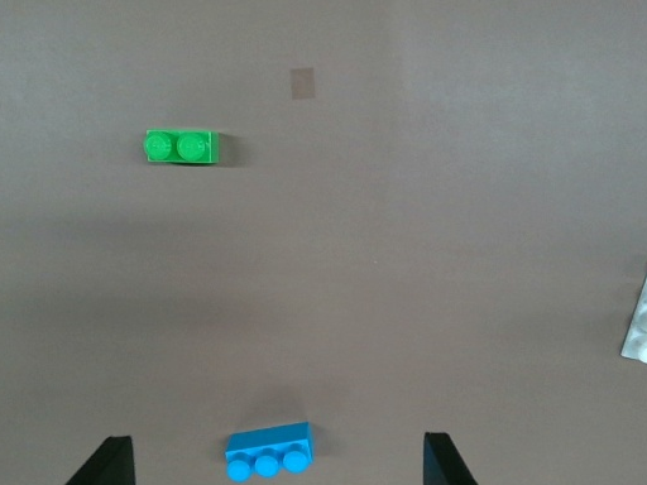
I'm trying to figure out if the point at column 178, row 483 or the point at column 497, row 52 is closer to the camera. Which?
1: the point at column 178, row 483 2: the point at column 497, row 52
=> 2
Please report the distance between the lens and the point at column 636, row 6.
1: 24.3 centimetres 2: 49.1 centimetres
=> 2
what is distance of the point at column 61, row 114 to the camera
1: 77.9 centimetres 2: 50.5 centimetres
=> 2
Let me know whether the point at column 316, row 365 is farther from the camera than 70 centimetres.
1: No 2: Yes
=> 1
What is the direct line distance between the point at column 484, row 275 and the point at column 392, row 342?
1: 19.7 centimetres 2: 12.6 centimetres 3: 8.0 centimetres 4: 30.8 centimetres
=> 2
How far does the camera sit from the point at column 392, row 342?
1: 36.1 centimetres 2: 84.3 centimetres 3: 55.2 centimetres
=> 3
